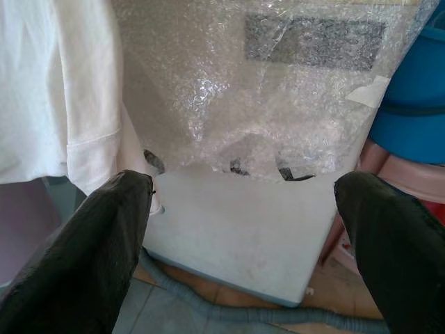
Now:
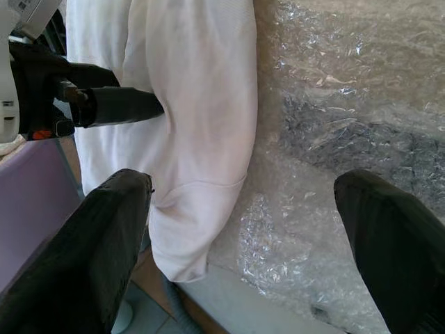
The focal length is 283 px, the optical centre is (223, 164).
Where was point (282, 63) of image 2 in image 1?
out of view
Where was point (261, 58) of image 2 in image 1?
out of view
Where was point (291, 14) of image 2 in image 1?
out of view
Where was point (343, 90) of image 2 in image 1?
out of view
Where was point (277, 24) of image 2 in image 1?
out of view
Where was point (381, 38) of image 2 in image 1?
out of view
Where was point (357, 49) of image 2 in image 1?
out of view
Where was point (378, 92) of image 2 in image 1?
out of view
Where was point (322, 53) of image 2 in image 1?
out of view
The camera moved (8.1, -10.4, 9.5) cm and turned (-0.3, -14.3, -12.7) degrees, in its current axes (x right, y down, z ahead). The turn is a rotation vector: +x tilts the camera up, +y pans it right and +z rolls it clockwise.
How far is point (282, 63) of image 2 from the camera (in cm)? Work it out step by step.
Match in image 1: out of view, so can't triangulate
Estimated depth ≈ 15.7 cm
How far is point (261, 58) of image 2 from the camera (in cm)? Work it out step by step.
Match in image 1: out of view, so can't triangulate
Estimated depth ≈ 16.6 cm
